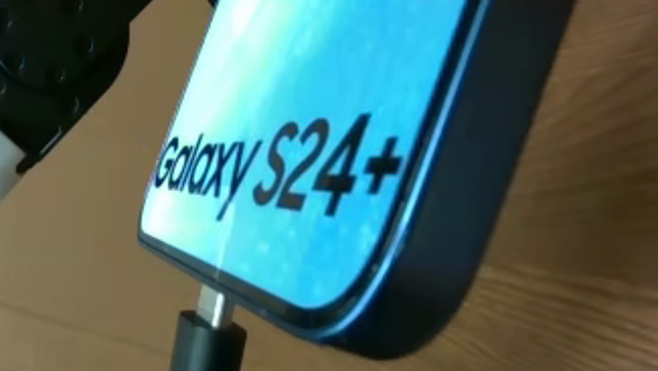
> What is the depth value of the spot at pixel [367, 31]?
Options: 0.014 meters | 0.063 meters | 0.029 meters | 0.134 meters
0.063 meters
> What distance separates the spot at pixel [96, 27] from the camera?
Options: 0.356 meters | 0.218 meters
0.218 meters
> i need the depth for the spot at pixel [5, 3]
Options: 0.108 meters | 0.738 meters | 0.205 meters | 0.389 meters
0.205 meters
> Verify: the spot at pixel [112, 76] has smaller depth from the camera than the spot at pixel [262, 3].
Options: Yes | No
No
